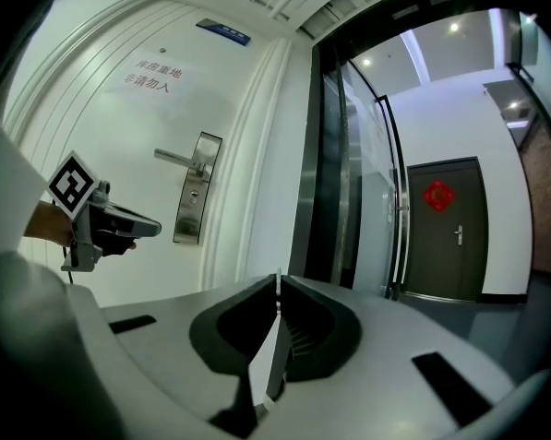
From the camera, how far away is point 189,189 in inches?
13.49

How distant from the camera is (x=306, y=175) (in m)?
0.499

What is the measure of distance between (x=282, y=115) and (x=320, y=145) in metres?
0.194

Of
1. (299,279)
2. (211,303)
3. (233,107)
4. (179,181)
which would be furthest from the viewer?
(233,107)

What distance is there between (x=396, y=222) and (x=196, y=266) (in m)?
1.199

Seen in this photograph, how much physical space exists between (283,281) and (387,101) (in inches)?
66.68

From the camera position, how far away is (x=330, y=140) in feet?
1.675

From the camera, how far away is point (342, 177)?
1.383 feet

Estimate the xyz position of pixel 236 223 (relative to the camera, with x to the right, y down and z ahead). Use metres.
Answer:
(-0.108, 0.011, 0.380)

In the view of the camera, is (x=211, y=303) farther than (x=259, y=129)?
No

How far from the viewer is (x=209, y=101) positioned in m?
0.351

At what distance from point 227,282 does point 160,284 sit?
0.190 metres

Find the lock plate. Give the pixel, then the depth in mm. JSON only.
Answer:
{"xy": [195, 189], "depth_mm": 350}

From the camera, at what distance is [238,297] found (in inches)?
2.98

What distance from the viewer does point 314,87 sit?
550mm

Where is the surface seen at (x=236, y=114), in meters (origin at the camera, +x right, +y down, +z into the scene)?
(-0.138, -0.365, 0.403)

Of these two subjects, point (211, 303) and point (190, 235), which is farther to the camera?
point (190, 235)

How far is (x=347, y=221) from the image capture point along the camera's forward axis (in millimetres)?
397

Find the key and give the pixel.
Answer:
(278, 287)
